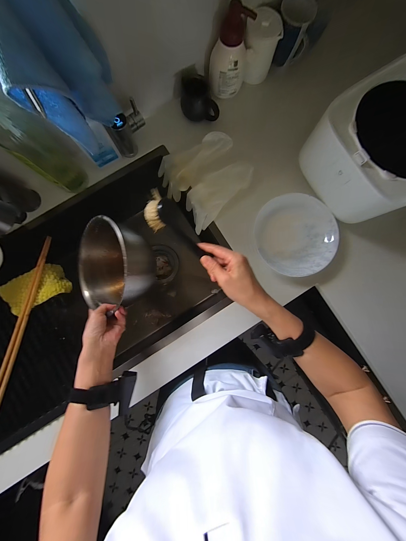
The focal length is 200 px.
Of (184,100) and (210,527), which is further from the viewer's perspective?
(184,100)

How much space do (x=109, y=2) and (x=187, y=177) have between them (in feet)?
0.97

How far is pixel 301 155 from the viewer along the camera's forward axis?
18.21 inches

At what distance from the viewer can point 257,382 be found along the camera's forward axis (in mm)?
420

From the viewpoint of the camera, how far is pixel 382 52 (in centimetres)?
46.1

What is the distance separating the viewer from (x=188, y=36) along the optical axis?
434 mm

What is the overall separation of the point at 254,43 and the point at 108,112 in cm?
38.5

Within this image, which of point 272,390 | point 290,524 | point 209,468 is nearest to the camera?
point 290,524

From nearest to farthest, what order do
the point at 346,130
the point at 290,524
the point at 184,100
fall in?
the point at 290,524
the point at 346,130
the point at 184,100

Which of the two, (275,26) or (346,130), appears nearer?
(346,130)

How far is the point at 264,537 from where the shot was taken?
15.6 cm

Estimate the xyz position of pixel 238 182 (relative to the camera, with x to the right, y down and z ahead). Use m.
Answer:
(0.089, -0.222, 0.489)

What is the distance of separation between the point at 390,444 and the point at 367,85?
1.816 ft

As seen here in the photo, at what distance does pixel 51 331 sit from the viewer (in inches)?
18.70

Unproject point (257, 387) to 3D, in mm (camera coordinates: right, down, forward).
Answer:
(114, 246, 409)

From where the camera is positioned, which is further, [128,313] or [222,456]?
[128,313]

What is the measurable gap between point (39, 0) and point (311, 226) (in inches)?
21.98

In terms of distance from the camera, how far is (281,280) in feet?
1.74

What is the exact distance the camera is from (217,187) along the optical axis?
0.49m

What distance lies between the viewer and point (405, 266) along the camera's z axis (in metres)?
0.67

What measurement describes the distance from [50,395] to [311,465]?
0.56m

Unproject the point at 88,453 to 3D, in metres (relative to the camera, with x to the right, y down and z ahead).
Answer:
(-0.182, 0.291, 0.311)

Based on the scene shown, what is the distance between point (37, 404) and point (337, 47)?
118.8 centimetres
